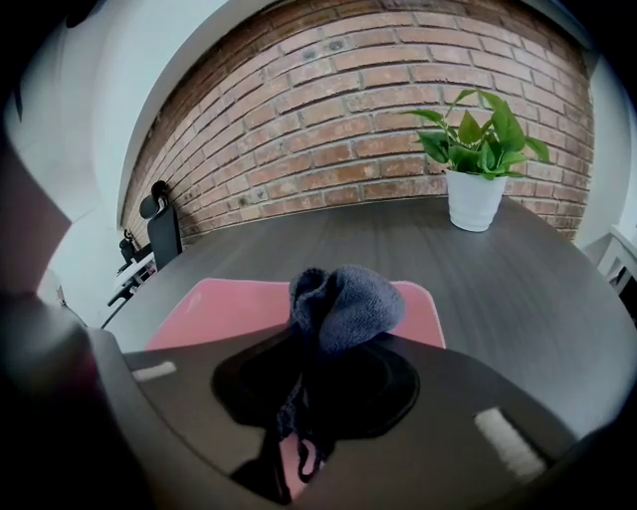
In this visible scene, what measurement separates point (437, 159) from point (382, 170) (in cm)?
18.5

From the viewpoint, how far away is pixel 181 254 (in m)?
0.51

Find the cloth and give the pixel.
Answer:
[342, 305]

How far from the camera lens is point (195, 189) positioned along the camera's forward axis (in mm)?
571

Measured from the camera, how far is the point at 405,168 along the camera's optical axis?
0.33m

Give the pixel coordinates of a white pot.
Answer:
[476, 198]

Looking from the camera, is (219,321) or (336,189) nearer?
(219,321)

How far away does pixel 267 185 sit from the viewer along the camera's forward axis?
18.59 inches

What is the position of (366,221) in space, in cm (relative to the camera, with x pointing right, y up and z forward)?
(10.2, 5.8, 31.5)

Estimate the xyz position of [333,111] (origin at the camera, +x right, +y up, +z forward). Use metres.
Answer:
(0.036, 0.348, 0.302)

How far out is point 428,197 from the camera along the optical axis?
34.2 cm

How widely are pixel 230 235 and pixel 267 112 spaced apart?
0.42 metres

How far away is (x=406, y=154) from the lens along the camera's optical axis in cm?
31.5

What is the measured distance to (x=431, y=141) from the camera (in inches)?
7.20

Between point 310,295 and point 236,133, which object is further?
point 236,133

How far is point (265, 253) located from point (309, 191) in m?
0.24

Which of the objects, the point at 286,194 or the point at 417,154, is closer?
the point at 417,154

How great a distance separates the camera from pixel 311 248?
27.9 centimetres

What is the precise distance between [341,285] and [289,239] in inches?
10.59
